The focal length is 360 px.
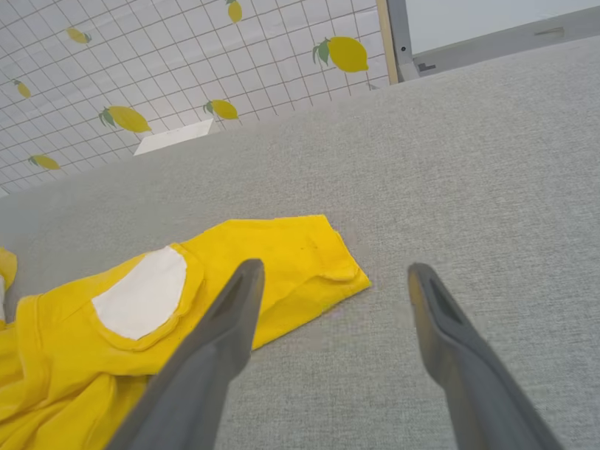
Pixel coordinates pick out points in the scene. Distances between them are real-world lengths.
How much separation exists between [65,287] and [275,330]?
15.3 centimetres

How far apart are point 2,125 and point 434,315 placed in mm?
1261

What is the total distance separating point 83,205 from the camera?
407mm

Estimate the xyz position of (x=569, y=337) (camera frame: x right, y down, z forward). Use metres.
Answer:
(0.132, 0.055, 0.166)

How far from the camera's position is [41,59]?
863 mm

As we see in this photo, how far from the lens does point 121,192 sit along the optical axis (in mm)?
397

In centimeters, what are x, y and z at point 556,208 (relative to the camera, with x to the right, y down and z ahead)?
(15.7, -1.0, 21.2)

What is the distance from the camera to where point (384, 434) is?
0.17m

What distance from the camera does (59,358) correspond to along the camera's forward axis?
224mm

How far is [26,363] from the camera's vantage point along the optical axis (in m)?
0.22

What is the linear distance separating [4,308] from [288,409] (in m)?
0.29

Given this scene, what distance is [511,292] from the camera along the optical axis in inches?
7.42

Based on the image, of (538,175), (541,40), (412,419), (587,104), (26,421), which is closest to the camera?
(412,419)

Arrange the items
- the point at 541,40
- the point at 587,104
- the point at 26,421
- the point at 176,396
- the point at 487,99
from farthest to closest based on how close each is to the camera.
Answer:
the point at 541,40 → the point at 487,99 → the point at 587,104 → the point at 26,421 → the point at 176,396

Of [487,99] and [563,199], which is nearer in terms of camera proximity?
[563,199]

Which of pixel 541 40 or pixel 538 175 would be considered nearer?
pixel 538 175

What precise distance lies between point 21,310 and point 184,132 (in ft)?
2.48

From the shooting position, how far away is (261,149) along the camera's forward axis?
36.9 centimetres

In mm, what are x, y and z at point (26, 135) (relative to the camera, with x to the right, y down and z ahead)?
(-735, -242, 1024)

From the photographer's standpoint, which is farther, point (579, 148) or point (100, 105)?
point (100, 105)

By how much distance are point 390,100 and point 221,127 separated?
683 millimetres

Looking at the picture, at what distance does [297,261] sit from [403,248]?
2.65 inches

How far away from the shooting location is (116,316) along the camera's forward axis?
23.3 centimetres
